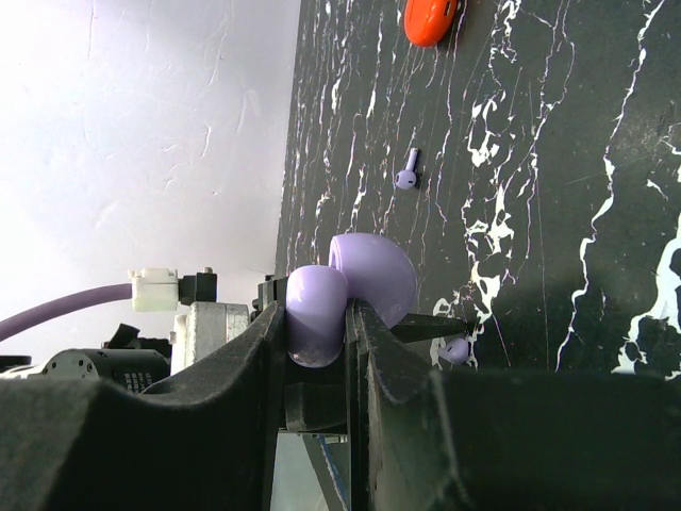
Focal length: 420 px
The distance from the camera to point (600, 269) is 18 centimetres.
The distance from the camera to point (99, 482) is 3 centimetres.
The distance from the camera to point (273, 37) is 74 centimetres.
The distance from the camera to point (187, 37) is 70 centimetres.
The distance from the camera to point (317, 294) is 13 centimetres.
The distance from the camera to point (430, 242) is 31 centimetres.
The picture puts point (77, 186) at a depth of 73 centimetres.
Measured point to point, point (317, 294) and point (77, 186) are 76 centimetres apart.
